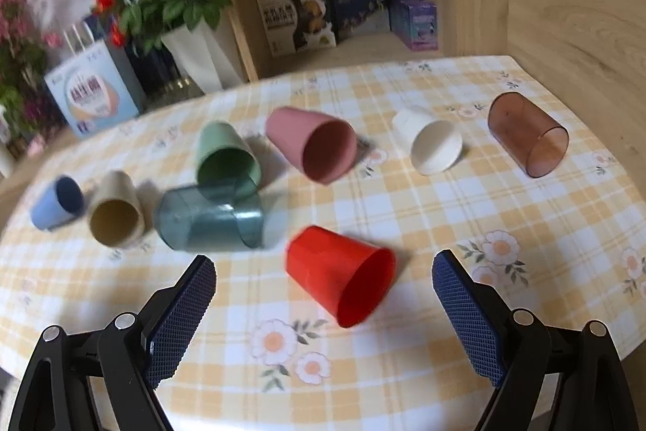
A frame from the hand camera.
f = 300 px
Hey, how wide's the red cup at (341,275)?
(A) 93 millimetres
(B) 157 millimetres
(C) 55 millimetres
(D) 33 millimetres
C

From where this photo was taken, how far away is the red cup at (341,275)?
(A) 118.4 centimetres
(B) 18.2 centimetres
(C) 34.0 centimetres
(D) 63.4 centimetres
B

